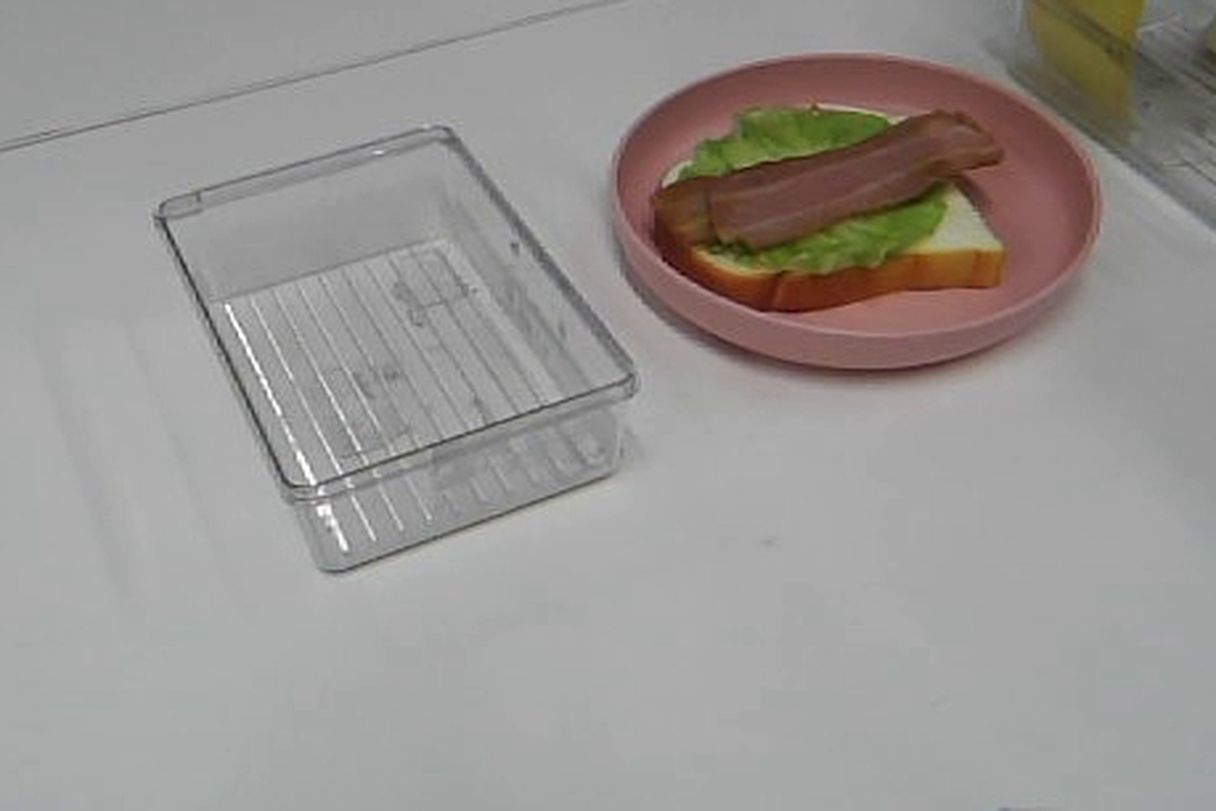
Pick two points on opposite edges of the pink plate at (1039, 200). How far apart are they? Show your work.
Actual size ~ 20.4 cm
Edges: (613, 212), (1098, 212)
Size in pixels = 1098 - 613 = 485 px
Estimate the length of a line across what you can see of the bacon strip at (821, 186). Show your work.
Actual size ~ 14.9 cm
Edges: (668, 229), (992, 140)
Size in pixels = sqrt((992 - 668)**2 + (229 - 140)**2) = 336 px
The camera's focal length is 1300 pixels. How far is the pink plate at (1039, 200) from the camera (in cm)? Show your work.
Depth = focal length * actual size / size in pixels = 1300 * 20.4 / 485 = 54.7 cm
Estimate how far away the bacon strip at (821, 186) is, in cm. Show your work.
Depth = focal length * actual size / size in pixels = 1300 * 14.9 / 336 = 57.6 cm
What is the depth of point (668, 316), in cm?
56.4
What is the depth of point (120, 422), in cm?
53.0
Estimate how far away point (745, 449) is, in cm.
51.0
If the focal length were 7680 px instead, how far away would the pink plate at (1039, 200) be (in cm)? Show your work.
Depth = focal length * actual size / size in pixels = 7680 * 20.4 / 485 = 323.0 cm
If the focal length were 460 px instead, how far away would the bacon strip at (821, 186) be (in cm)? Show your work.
Depth = focal length * actual size / size in pixels = 460 * 14.9 / 336 = 20.4 cm
